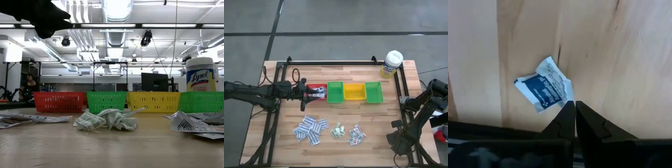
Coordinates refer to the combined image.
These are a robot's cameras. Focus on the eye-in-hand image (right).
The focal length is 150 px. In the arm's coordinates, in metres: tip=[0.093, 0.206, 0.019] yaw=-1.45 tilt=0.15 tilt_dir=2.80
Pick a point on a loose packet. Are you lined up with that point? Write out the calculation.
Loose packet: at (565, 92)
Going straight down, the gripper lands at: (578, 89)
Gap right in the picture ≈ -0.011 m
Gap up in the picture ≈ -0.001 m
Picture right, in the arm's axes = (cos(yaw), sin(yaw)) = (cos(-1.45), sin(-1.45)) = (0.121, -0.993)
Picture up, in the arm's axes = (-sin(yaw), cos(yaw)) = (0.993, 0.121)
Move = gap right × picture right + gap up × picture up = -0.011 × (0.121, -0.993) + (-0.001) × (0.993, 0.121) = (-0.002, 0.011) m
New position = tip + move = (0.093, 0.206) + (-0.002, 0.011) = (0.091, 0.217) m
Distance to move = √((-0.002)² + 0.011²) = 0.011 m
Lined up (within 0.02 m)? 0.011 < 0.02, so yes
